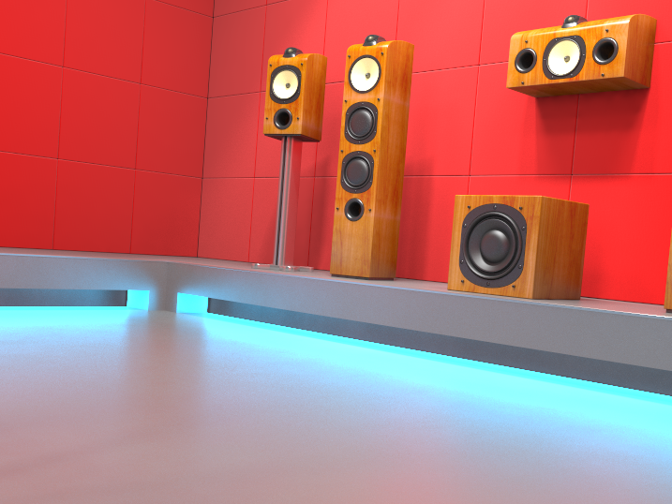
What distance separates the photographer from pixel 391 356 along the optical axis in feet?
9.93

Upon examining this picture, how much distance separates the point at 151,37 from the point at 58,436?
3.83 m

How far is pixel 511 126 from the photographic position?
3.74m

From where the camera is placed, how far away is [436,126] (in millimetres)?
4015

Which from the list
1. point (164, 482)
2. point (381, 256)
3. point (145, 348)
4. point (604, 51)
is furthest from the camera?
point (381, 256)

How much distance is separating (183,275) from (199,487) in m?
2.84

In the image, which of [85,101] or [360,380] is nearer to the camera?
[360,380]

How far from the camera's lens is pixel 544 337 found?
8.84 ft

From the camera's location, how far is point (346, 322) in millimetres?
3549

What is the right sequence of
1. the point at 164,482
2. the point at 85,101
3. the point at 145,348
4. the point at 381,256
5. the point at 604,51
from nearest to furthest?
the point at 164,482 < the point at 145,348 < the point at 604,51 < the point at 381,256 < the point at 85,101

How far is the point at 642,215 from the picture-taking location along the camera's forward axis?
3.31 metres

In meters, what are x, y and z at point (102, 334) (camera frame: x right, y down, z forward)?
(-0.85, 0.30, 2.98)

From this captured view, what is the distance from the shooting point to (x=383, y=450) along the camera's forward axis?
159cm

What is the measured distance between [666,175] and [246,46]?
267 centimetres

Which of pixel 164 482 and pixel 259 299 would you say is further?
pixel 259 299

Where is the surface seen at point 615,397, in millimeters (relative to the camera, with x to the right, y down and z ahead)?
(822, 431, 2487)

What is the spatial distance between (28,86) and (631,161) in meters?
3.01

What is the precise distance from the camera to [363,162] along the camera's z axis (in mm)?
3585

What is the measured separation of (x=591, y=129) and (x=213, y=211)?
2.47 m

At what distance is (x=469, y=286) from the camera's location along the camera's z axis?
3.11 metres

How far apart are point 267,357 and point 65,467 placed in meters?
1.47

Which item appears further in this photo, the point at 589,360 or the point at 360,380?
the point at 589,360

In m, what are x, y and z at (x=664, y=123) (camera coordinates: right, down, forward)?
(1.25, -0.49, 3.28)
